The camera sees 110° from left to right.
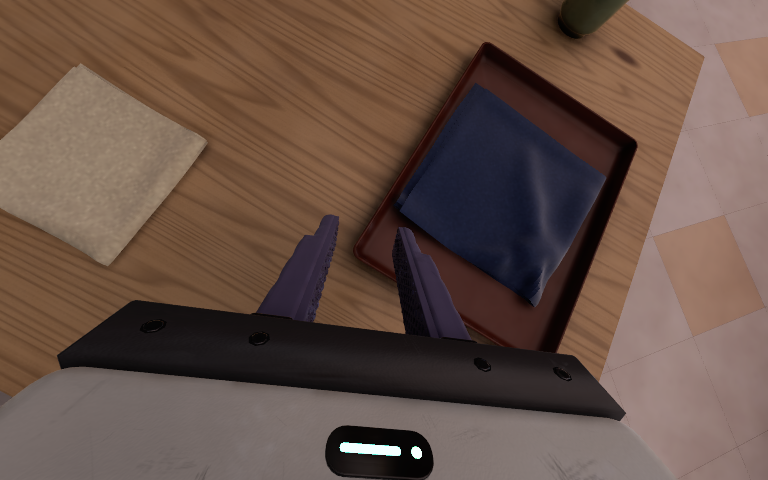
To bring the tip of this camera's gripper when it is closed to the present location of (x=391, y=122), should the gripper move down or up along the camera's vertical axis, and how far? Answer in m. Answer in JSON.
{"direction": "up", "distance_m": 0.137}

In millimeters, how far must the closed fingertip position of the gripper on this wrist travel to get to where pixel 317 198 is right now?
114

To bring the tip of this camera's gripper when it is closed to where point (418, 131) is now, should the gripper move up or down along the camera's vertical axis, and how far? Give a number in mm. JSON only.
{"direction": "up", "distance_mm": 127}

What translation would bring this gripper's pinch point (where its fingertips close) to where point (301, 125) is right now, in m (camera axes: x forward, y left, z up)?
(0.099, 0.079, 0.126)

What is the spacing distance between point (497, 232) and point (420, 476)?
298 mm

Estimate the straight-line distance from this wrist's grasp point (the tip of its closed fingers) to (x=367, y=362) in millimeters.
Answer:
145

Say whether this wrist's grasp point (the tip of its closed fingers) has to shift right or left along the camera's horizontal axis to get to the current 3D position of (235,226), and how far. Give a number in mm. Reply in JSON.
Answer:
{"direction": "left", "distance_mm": 138}

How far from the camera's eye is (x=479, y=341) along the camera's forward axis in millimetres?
296

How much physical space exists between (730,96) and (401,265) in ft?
7.835

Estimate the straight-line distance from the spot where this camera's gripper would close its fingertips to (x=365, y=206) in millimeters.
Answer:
101

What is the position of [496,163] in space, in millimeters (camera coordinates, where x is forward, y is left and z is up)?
(328, -135, 92)

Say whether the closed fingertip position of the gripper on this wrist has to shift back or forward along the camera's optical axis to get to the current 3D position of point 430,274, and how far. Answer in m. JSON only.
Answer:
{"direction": "back", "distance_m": 0.066}

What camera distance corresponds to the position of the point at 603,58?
395mm

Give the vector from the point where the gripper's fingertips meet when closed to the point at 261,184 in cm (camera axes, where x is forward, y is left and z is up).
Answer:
(8.1, 11.6, 5.6)

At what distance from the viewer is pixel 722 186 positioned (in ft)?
4.415

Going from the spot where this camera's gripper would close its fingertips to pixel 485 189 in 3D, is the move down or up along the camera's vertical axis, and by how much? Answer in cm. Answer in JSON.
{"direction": "up", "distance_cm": 5.6}

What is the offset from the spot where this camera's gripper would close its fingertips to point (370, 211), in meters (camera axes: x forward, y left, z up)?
(0.095, 0.002, 0.028)

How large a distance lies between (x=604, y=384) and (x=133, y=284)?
147.2 cm

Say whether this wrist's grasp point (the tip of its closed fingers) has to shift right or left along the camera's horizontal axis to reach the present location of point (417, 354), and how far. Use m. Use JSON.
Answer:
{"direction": "right", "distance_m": 0.022}

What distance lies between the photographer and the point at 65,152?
0.864 feet
